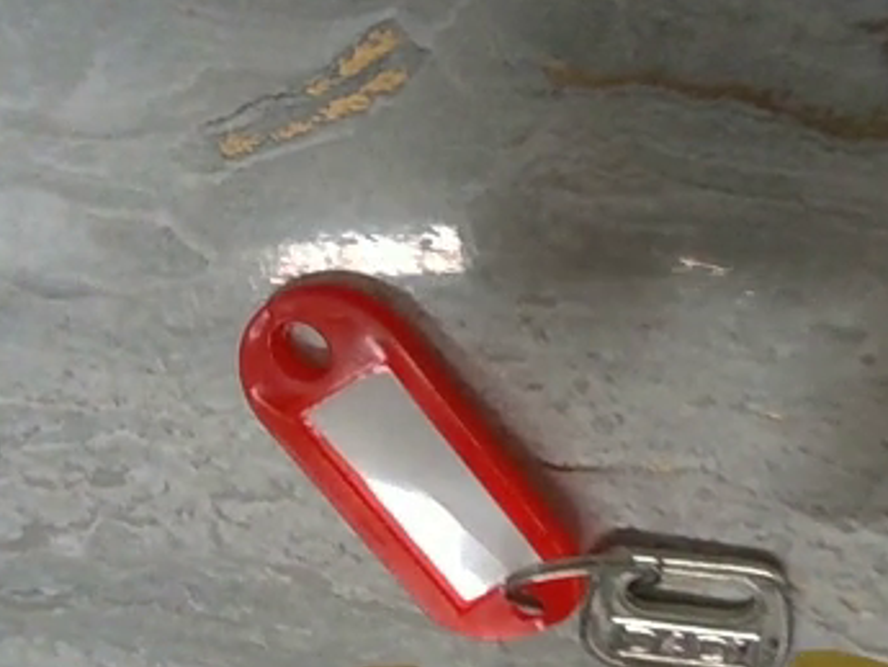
<question>Suppose each object is pasted where the other one was. Is the red key at column 364, row 403 now to the right or left of the silver key at column 688, row 616?</question>
<answer>right</answer>
<question>In the camera's image, would moving the silver key at column 688, row 616 straight to the right head it toward the red key at column 364, row 403?</question>
<answer>no</answer>
